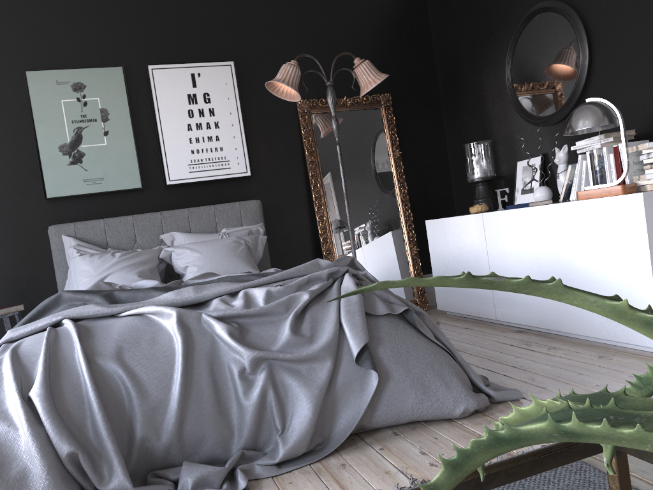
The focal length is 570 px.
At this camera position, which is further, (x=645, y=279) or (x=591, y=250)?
(x=591, y=250)

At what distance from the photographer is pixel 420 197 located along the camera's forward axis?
582 cm

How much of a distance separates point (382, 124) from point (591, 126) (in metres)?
2.66

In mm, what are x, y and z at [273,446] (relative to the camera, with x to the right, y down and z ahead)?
(-225, 804, 2385)

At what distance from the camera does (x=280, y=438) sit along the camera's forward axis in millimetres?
2338

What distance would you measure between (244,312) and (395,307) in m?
0.74

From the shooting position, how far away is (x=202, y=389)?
92.8 inches

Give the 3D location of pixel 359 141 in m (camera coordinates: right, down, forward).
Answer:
(0.33, -1.13, 5.55)

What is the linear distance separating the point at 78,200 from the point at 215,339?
116 inches

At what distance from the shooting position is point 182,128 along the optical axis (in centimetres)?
504

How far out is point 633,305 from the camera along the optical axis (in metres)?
3.13

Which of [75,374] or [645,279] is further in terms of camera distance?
[645,279]

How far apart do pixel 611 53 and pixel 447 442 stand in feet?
9.70

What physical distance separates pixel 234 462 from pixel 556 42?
3.74m

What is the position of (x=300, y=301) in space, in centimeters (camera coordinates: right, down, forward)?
(-12, 21, 264)

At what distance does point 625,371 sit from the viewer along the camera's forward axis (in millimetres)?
2880

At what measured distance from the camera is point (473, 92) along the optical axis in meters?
5.33

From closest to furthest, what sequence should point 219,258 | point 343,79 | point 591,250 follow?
1. point 591,250
2. point 219,258
3. point 343,79

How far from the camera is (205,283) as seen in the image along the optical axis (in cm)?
296

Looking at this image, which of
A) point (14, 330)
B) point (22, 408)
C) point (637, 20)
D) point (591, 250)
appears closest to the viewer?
point (22, 408)

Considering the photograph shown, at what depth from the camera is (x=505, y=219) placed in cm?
410

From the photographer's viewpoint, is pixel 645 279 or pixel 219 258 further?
pixel 219 258

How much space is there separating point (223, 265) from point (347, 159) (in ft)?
5.88
